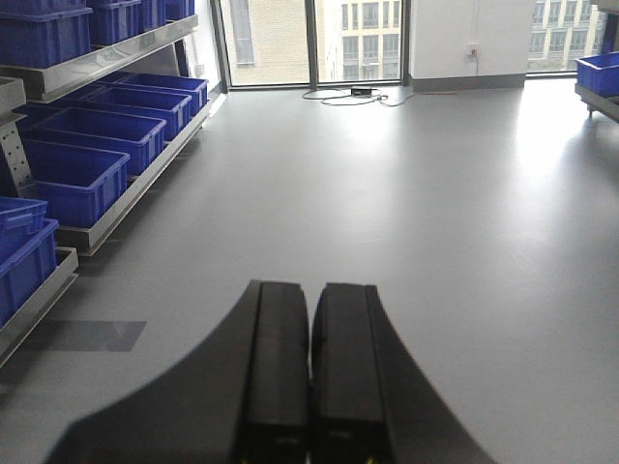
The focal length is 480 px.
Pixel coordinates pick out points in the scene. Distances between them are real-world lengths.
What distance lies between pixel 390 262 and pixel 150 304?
869 millimetres

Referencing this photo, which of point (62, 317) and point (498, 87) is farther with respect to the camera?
point (498, 87)

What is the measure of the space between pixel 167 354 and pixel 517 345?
101.0cm

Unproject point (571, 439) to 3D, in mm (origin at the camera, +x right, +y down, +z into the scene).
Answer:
(618, 520, 1084)

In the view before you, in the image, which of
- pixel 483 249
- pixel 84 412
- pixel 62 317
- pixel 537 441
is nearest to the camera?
pixel 537 441

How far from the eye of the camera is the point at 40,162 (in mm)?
2004

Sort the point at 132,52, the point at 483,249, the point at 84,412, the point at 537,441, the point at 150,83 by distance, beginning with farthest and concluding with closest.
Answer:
the point at 150,83 → the point at 132,52 → the point at 483,249 → the point at 84,412 → the point at 537,441

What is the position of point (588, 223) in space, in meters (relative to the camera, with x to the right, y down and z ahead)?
(1.175, 0.055, 1.946)

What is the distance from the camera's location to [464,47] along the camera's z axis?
3720 millimetres

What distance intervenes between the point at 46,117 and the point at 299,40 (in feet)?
7.988

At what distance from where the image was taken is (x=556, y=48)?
3830mm

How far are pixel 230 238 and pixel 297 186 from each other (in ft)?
1.883

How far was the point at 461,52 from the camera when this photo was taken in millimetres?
3736

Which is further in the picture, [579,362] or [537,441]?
[579,362]

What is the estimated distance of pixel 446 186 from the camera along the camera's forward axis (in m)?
2.335

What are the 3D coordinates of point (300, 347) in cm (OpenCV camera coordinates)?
(0.0, 3.0, 10.3)

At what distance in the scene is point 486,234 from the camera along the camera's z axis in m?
1.921

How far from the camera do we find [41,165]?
6.586 ft

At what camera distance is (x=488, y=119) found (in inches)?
124.50

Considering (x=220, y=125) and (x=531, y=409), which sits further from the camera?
(x=220, y=125)

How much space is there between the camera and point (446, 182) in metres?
2.369

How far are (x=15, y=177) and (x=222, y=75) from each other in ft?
9.196

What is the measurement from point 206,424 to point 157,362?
1.427 metres
